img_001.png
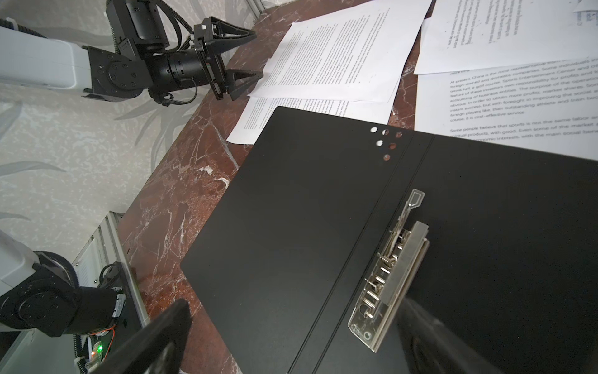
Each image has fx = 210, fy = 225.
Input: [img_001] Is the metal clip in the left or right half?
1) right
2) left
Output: 1)
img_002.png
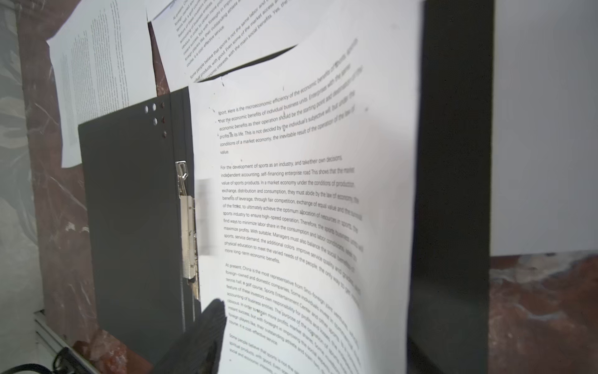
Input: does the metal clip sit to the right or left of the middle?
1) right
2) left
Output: 2)
